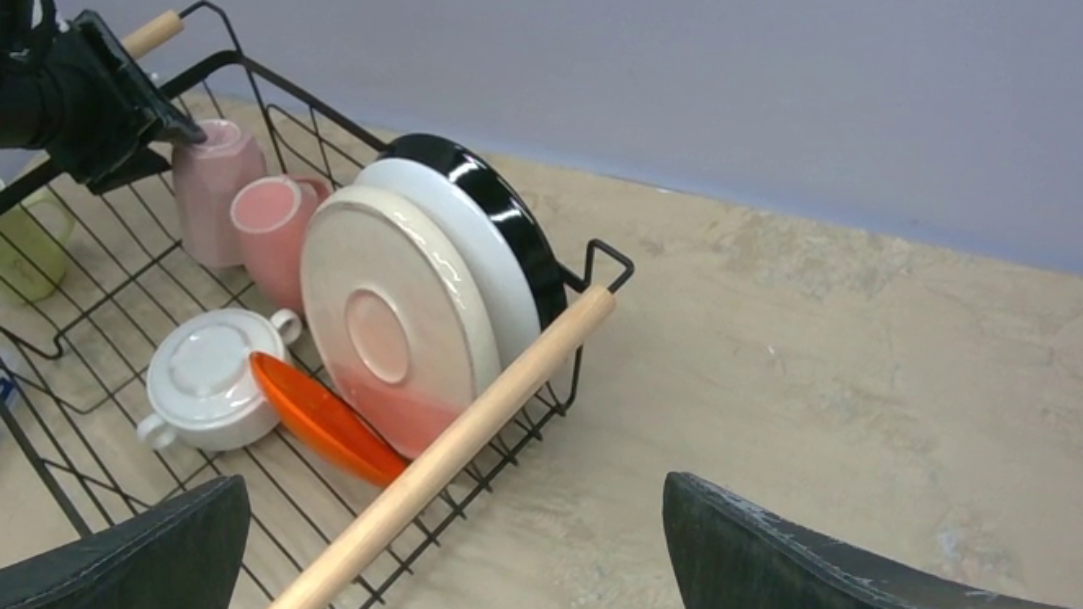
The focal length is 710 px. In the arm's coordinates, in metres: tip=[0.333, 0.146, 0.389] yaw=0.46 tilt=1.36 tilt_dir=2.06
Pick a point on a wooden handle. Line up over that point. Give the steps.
Wooden handle: pixel (427, 475)
Spot straight below the gripper: below the picture
Offset right in the picture ≈ -0.038 m
Offset up in the picture ≈ 0.077 m
Picture right, in the arm's axes = (cos(yaw), sin(yaw)) = (cos(0.46), sin(0.46)) = (0.896, 0.444)
Picture up, in the arm's axes = (-sin(yaw), cos(yaw)) = (-0.444, 0.896)
Move = offset right × picture right + offset up × picture up = -0.038 × (0.896, 0.444) + 0.077 × (-0.444, 0.896) = (-0.068, 0.052) m
Target = tip + move = (0.333, 0.146) + (-0.068, 0.052) = (0.265, 0.198) m
Length of the move = √((-0.068)² + 0.052²) = 0.086 m
Already lined up (within 0.02 m)? 0.086 ≥ 0.02, so no
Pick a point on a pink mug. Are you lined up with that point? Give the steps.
Pink mug: pixel (278, 200)
Spot straight below the gripper: below the picture
Offset right in the picture ≈ -0.169 m
Offset up in the picture ≈ 0.334 m
Picture right, in the arm's axes = (cos(yaw), sin(yaw)) = (cos(0.46), sin(0.46)) = (0.896, 0.444)
Picture up, in the arm's axes = (-sin(yaw), cos(yaw)) = (-0.444, 0.896)
Move = offset right × picture right + offset up × picture up = -0.169 × (0.896, 0.444) + 0.334 × (-0.444, 0.896) = (-0.300, 0.224) m
Target = tip + move = (0.333, 0.146) + (-0.300, 0.224) = (0.033, 0.370) m
Length of the move = √((-0.300)² + 0.224²) = 0.374 m
Lined up (within 0.02 m)? 0.374 ≥ 0.02, so no
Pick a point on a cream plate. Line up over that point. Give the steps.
Cream plate: pixel (399, 322)
Spot straight below the gripper: below the picture
Offset right in the picture ≈ -0.070 m
Offset up in the picture ≈ 0.212 m
Picture right, in the arm's axes = (cos(yaw), sin(yaw)) = (cos(0.46), sin(0.46)) = (0.896, 0.444)
Picture up, in the arm's axes = (-sin(yaw), cos(yaw)) = (-0.444, 0.896)
Move = offset right × picture right + offset up × picture up = -0.070 × (0.896, 0.444) + 0.212 × (-0.444, 0.896) = (-0.157, 0.159) m
Target = tip + move = (0.333, 0.146) + (-0.157, 0.159) = (0.176, 0.305) m
Length of the move = √((-0.157)² + 0.159²) = 0.223 m
Already lined up (within 0.02 m)? 0.223 ≥ 0.02, so no
